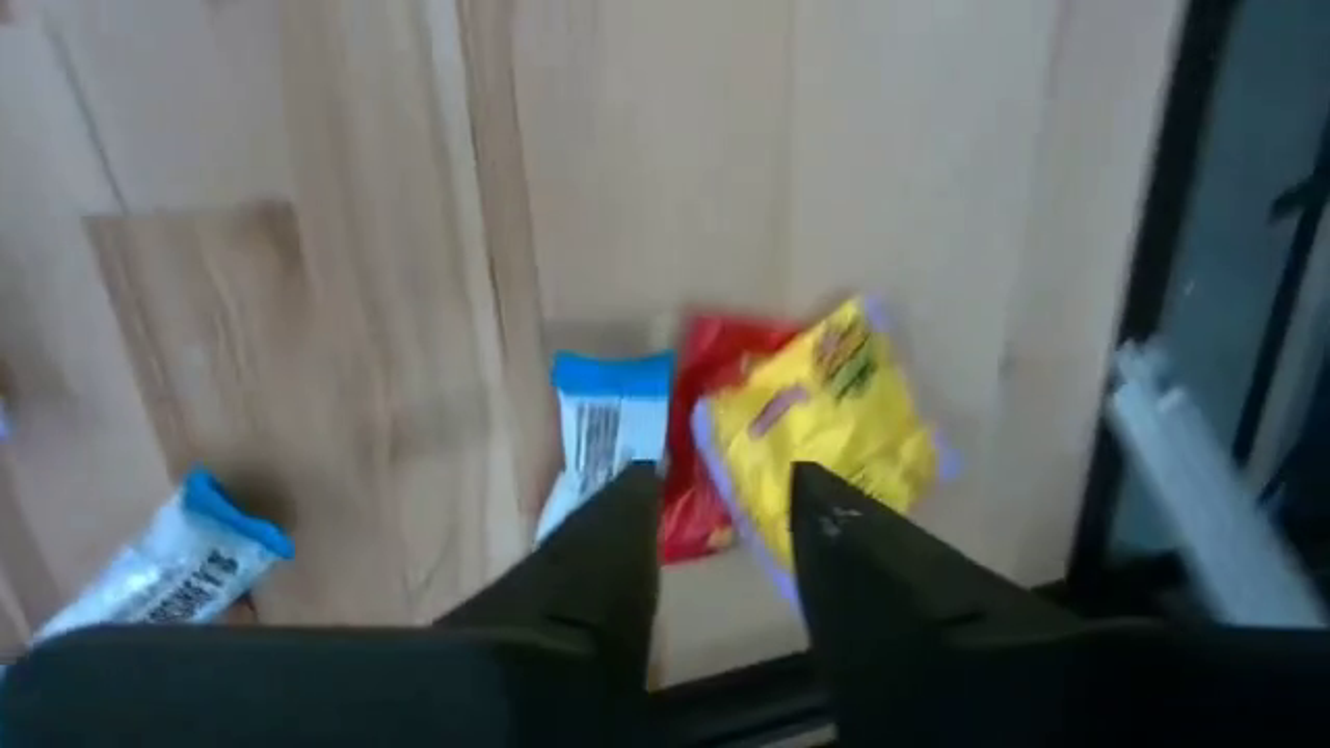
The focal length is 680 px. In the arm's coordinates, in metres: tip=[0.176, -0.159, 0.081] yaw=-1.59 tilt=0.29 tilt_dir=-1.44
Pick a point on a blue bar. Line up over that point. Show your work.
Blue bar: pixel (603, 426)
Going straight down, the gripper lands at: (622, 363)
Error right in the picture: about -0.007 m
Error up in the picture: about -0.016 m
Picture right, in the arm's axes = (cos(yaw), sin(yaw)) = (cos(-1.59), sin(-1.59)) = (-0.019, -1.000)
Picture up, in the arm's axes = (-sin(yaw), cos(yaw)) = (1.000, -0.019)
Move = error right * picture right + error up * picture up = -0.007 * (-0.019, -1.000) + (-0.016) * (1.000, -0.019) = (-0.016, 0.007) m
New position = tip + move = (0.176, -0.159) + (-0.016, 0.007) = (0.160, -0.152) m
Distance to move = sqrt((-0.016)^2 + 0.007^2) = 0.017 m
Lined up to begin with (within 0.02 m)? 0.017 < 0.02, so yes
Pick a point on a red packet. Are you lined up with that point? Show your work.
Red packet: pixel (688, 487)
Going straight down, the gripper lands at: (622, 363)
Error right in the picture: about 0.022 m
Error up in the picture: about -0.046 m
Picture right, in the arm's axes = (cos(yaw), sin(yaw)) = (cos(-1.59), sin(-1.59)) = (-0.019, -1.000)
Picture up, in the arm's axes = (-sin(yaw), cos(yaw)) = (1.000, -0.019)
Move = error right * picture right + error up * picture up = 0.022 * (-0.019, -1.000) + (-0.046) * (1.000, -0.019) = (-0.046, -0.021) m
New position = tip + move = (0.176, -0.159) + (-0.046, -0.021) = (0.130, -0.180) m
Distance to move = sqrt((-0.046)^2 + (-0.021)^2) = 0.051 m
Lined up (within 0.02 m)? 0.051 >= 0.02, so no
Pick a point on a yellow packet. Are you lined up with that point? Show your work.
Yellow packet: pixel (842, 426)
Going straight down, the gripper lands at: (622, 363)
Error right in the picture: about 0.070 m
Error up in the picture: about -0.027 m
Picture right, in the arm's axes = (cos(yaw), sin(yaw)) = (cos(-1.59), sin(-1.59)) = (-0.019, -1.000)
Picture up, in the arm's axes = (-sin(yaw), cos(yaw)) = (1.000, -0.019)
Move = error right * picture right + error up * picture up = 0.070 * (-0.019, -1.000) + (-0.027) * (1.000, -0.019) = (-0.028, -0.069) m
New position = tip + move = (0.176, -0.159) + (-0.028, -0.069) = (0.148, -0.228) m
Distance to move = sqrt((-0.028)^2 + (-0.069)^2) = 0.074 m
Lined up (within 0.02 m)? 0.074 >= 0.02, so no
